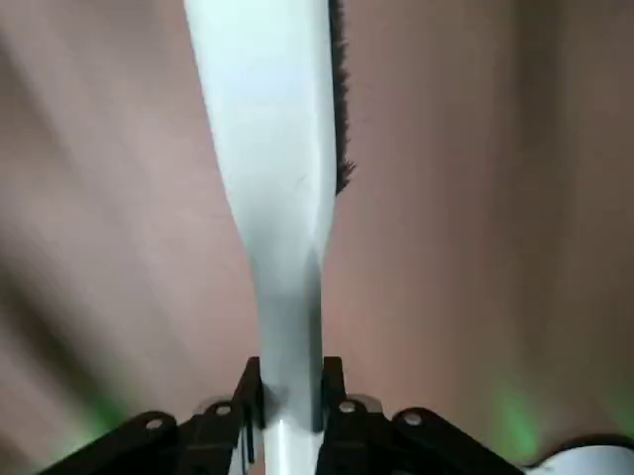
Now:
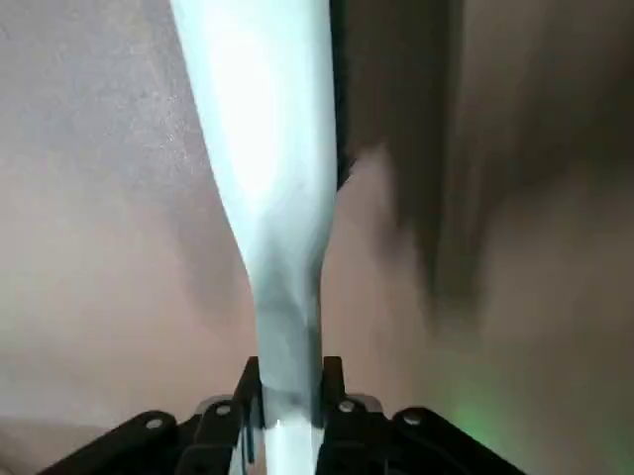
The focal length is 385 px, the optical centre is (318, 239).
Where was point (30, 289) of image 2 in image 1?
[245, 347]
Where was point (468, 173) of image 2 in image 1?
[458, 253]
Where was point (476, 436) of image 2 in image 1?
[503, 388]
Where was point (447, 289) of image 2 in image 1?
[462, 303]
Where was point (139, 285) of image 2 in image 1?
hidden
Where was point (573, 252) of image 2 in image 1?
[512, 276]
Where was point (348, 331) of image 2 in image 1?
[418, 335]
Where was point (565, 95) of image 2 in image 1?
[486, 221]
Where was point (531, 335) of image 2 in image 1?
[509, 319]
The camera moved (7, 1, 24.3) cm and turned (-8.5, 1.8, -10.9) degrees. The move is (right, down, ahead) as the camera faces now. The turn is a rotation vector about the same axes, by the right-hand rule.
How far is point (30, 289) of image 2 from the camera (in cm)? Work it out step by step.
Match in image 1: (245, 347)
Lens distortion: small
With the camera's turn undone = (245, 347) rotated by (8.5, -1.8, 10.9) degrees = (221, 272)
Parallax in x = 221 − 30 = 191 px
Pixels from centre = 221 − 318 = -97 px
Depth = (focal length × move right − pixels from centre × move ahead) ÷ parallax = (385 × 7 − (-97) × 24.3) ÷ 191 = (2695 − (-2357.1)) ÷ 191 = 5052.1 ÷ 191 = 26.5 cm
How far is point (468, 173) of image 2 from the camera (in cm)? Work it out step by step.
Match in image 1: (458, 253)
Lens distortion: small
With the camera's turn undone = (458, 253) rotated by (8.5, -1.8, 10.9) degrees = (445, 221)
Parallax in y = 221 − 173 = 48 px
Pixels from centre = 221 − 239 = -18 px
Depth = (focal length × move down − pixels from centre × move ahead) ÷ parallax = (385 × 1 − (-18) × 24.3) ÷ 48 = (385 − (-437.4)) ÷ 48 = 822.4 ÷ 48 = 17.1 cm
